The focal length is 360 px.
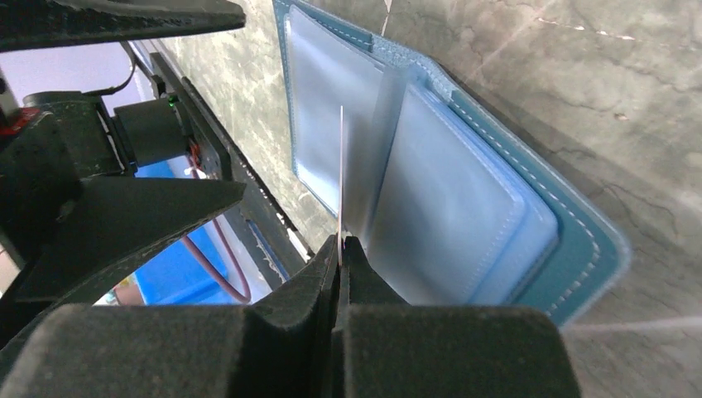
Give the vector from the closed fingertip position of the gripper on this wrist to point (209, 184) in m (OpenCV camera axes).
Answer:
(-0.071, -0.025, 0.035)

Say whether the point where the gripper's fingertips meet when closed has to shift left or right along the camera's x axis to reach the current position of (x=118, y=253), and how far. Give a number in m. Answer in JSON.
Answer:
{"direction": "left", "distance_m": 0.093}

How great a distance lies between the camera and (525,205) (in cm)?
9.2

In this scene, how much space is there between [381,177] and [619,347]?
8.9 cm

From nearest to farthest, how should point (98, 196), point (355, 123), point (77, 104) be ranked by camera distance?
1. point (355, 123)
2. point (98, 196)
3. point (77, 104)

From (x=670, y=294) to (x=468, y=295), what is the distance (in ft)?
0.178

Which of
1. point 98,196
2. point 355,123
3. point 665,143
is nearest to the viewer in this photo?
point 665,143

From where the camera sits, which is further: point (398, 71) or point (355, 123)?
point (355, 123)

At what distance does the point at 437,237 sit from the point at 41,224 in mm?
163

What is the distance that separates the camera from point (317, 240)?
9.40 inches

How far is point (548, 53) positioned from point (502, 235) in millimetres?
48

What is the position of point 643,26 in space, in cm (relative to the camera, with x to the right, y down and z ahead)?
(5.6, -3.4, 7.0)

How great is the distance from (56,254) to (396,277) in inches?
5.45

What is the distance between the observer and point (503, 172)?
0.310ft

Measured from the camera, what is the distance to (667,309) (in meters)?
0.084

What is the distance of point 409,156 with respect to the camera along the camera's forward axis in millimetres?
120

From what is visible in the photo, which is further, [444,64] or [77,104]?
[77,104]

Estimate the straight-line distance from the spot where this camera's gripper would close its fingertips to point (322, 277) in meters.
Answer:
0.053

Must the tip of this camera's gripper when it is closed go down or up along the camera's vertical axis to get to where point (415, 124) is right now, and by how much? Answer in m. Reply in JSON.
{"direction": "up", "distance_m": 0.041}

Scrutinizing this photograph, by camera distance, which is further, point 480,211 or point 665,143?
point 480,211

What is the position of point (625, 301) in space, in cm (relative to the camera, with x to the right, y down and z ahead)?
(6.9, 2.7, 9.1)

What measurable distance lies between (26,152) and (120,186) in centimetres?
3.9

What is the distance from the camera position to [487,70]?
0.100m

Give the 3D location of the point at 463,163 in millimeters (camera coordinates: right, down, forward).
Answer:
(30, -10, 103)

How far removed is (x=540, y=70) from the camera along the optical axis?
8.9 centimetres

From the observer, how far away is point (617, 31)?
0.242ft

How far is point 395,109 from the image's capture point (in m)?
0.119
